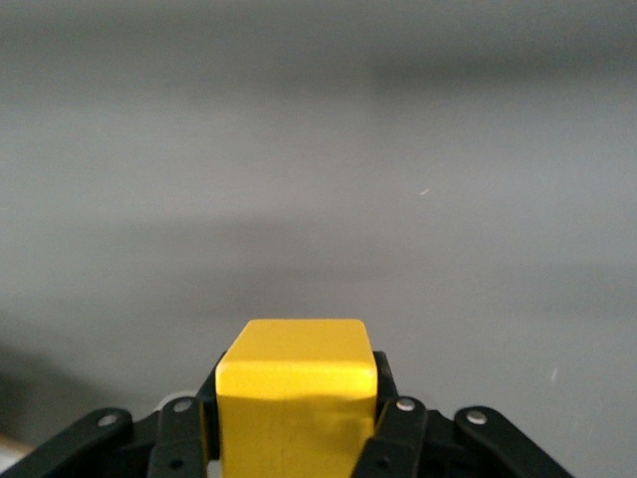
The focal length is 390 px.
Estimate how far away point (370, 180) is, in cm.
39.8
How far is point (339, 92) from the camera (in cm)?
38.1
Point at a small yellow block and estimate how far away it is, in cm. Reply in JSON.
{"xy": [295, 378], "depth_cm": 11.1}
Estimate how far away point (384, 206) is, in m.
0.403
